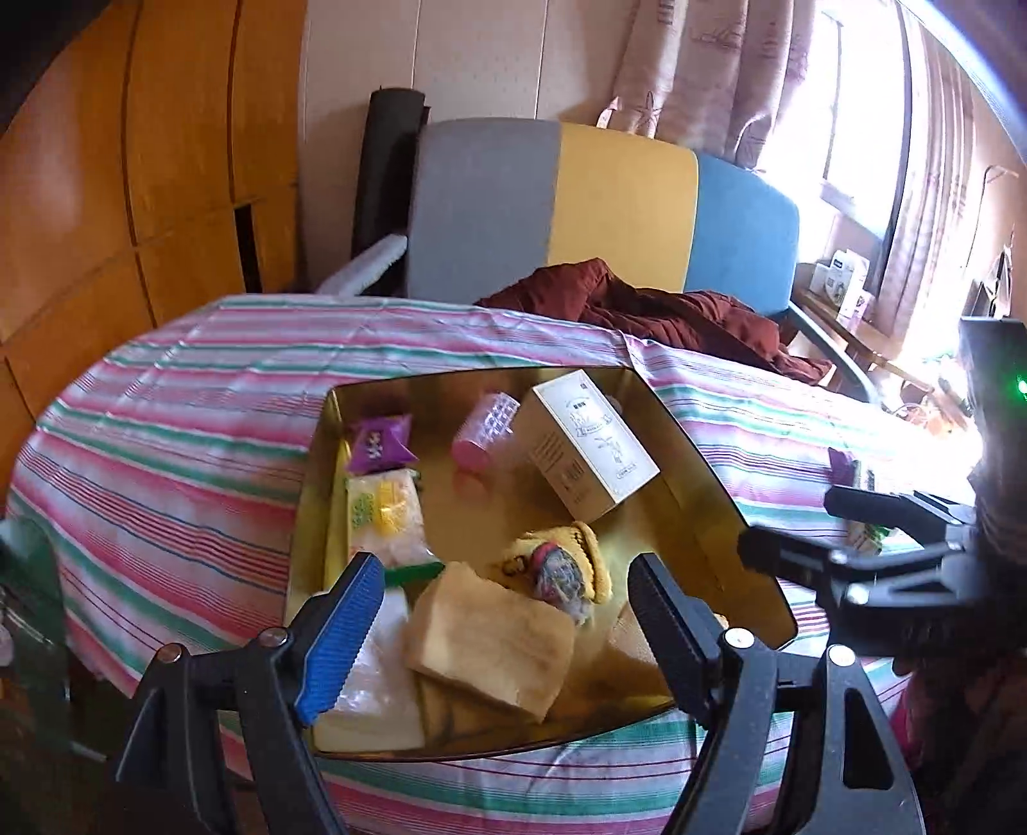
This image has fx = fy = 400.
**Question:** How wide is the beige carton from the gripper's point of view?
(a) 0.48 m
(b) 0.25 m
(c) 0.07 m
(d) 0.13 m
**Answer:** (c) 0.07 m

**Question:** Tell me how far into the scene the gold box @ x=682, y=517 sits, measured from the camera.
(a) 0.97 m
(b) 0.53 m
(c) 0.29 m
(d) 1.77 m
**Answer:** (c) 0.29 m

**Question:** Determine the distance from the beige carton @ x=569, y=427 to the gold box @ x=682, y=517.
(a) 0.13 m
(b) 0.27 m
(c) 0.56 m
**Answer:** (a) 0.13 m

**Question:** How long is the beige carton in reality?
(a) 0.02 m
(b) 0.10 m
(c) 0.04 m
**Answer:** (b) 0.10 m

